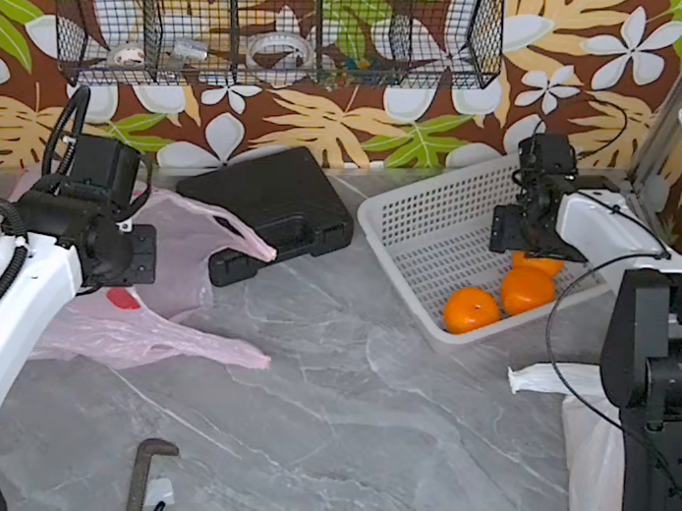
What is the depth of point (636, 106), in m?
1.16
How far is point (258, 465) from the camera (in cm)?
90.9
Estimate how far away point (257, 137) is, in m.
1.22
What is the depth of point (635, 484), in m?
0.65
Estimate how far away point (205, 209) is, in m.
0.93
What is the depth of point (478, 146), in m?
1.23
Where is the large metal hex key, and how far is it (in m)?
(146, 449), 0.915 m
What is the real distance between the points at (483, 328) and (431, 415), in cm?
13.5
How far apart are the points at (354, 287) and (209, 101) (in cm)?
37.8
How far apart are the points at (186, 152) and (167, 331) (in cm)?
46.5
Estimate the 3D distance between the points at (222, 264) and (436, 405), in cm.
35.3
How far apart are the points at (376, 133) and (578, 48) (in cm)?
32.5
